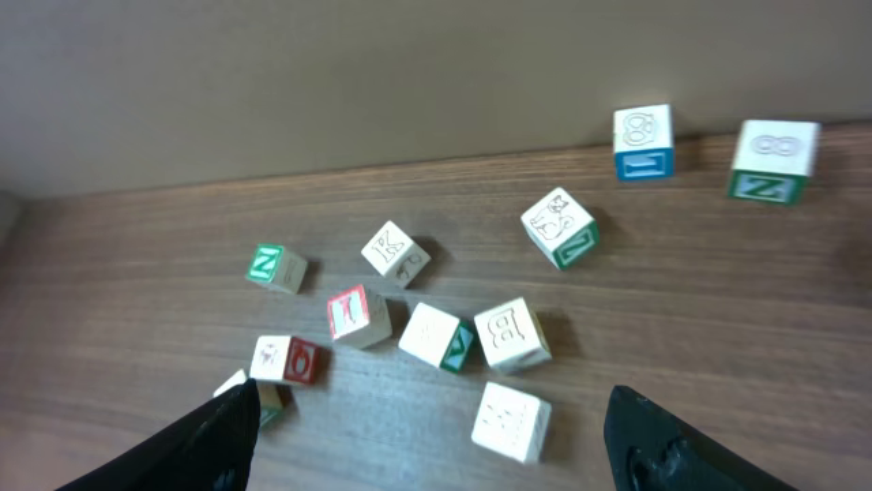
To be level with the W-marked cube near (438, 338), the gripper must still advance 13.6cm.
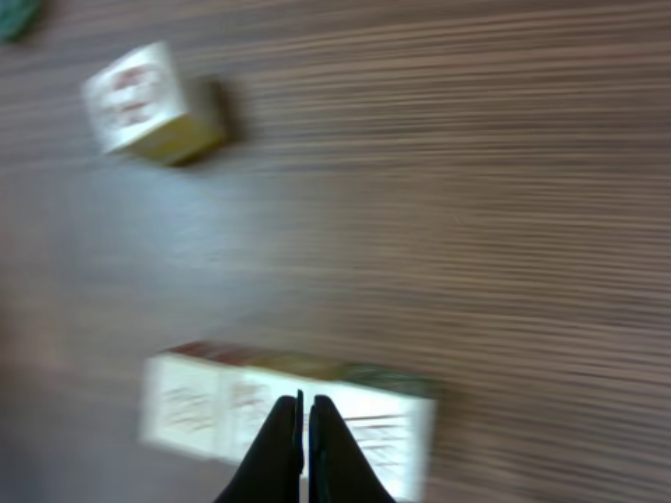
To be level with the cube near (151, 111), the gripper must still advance 8.8cm.
